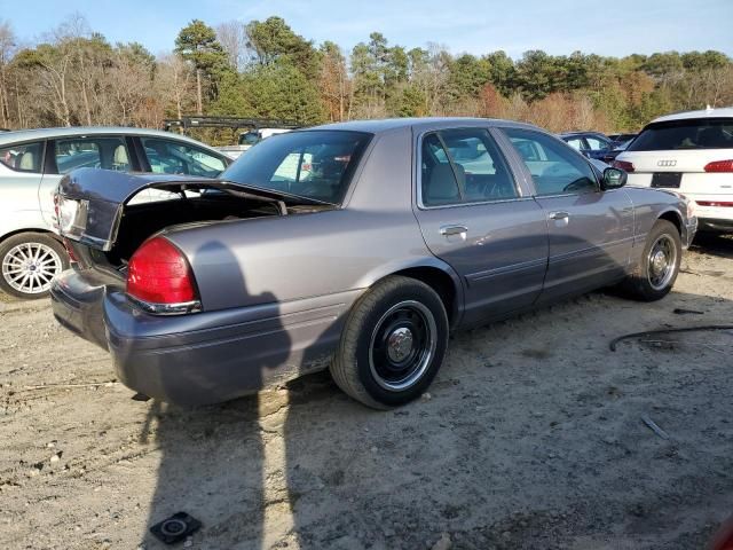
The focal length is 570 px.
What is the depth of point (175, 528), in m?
2.293
